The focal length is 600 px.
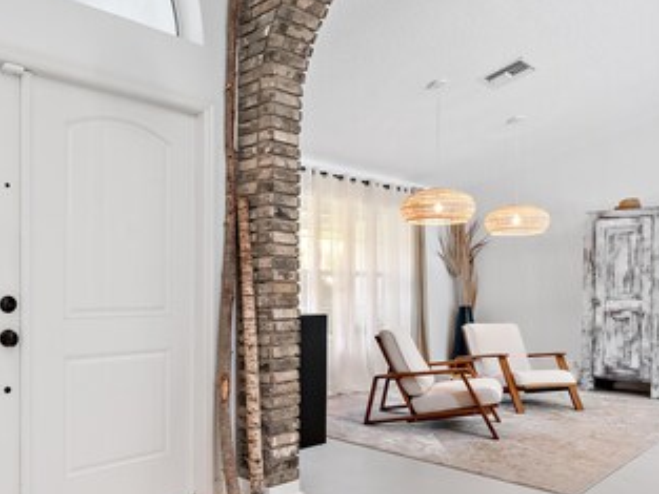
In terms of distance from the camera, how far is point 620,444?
4.71 meters

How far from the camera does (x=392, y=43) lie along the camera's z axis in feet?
15.7

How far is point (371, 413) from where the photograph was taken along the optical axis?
548cm

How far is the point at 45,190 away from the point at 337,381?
15.7 ft

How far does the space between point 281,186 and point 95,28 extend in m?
1.13

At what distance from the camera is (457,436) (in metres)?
4.74

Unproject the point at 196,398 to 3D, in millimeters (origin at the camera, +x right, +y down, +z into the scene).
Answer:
(-679, 773, 2933)

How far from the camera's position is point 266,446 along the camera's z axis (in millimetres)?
2943

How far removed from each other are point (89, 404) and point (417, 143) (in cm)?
519

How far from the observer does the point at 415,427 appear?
496 centimetres

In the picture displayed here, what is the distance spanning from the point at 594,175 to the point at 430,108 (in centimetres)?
286

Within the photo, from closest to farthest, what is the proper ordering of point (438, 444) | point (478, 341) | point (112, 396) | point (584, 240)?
point (112, 396), point (438, 444), point (478, 341), point (584, 240)

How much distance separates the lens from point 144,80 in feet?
8.95

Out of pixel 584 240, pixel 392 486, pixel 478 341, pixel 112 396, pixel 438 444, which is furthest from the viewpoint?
pixel 584 240

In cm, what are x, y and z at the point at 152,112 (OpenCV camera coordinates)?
(-86, -65, 283)

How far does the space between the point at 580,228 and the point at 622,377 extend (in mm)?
1824

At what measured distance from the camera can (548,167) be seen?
8185 millimetres

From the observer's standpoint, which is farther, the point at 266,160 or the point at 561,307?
the point at 561,307

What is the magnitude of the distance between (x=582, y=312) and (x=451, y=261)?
1.67 m

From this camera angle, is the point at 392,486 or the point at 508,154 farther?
the point at 508,154

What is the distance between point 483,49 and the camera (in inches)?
204

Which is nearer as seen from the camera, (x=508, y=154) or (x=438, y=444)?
(x=438, y=444)

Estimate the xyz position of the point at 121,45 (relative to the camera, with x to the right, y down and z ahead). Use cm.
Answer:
(-95, -91, 265)
